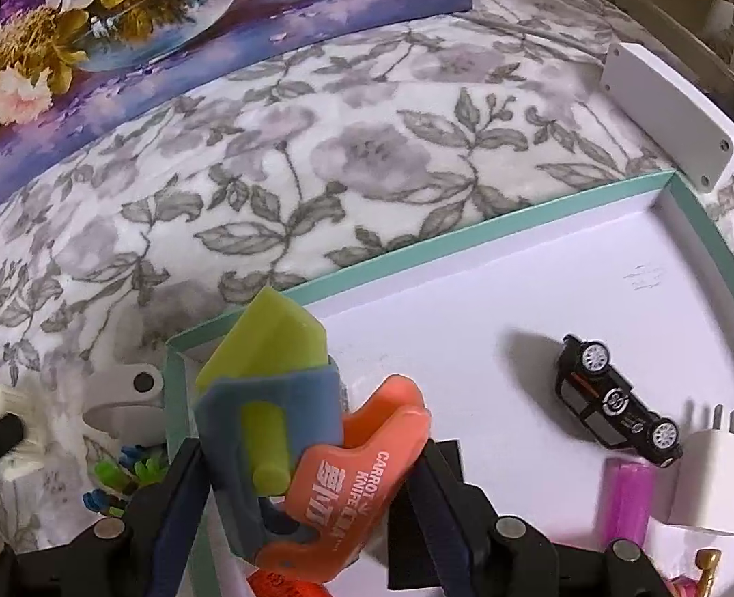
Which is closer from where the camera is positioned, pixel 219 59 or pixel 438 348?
pixel 438 348

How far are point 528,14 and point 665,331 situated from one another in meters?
0.320

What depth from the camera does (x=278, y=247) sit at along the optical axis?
0.231 meters

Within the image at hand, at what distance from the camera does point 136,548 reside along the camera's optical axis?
0.060 m

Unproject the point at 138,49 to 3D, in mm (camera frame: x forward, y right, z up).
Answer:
(287, -191, 231)

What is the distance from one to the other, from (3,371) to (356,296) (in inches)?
11.03

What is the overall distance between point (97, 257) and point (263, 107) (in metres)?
0.165

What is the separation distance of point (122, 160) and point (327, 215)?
21.3 cm

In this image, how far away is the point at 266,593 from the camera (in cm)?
13.2

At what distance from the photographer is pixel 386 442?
9.6cm

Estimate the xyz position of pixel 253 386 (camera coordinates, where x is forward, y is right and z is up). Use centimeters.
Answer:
(9.3, -2.6, -2.0)

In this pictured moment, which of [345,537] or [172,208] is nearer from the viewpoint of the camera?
[345,537]

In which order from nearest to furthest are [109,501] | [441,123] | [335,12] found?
[109,501]
[441,123]
[335,12]

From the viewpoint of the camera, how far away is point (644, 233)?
0.198 m

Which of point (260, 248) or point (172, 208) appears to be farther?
point (172, 208)

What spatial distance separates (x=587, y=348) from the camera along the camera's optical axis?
0.479 feet

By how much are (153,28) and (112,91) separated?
0.076 m

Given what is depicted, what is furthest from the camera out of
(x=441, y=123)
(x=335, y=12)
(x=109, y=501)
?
(x=335, y=12)

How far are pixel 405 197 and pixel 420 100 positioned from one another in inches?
3.33

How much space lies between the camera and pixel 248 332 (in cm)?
10.2

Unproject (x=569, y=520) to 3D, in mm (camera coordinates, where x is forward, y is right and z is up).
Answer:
(145, 90, -90)

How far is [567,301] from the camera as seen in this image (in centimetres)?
18.9

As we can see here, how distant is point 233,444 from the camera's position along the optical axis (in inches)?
3.71
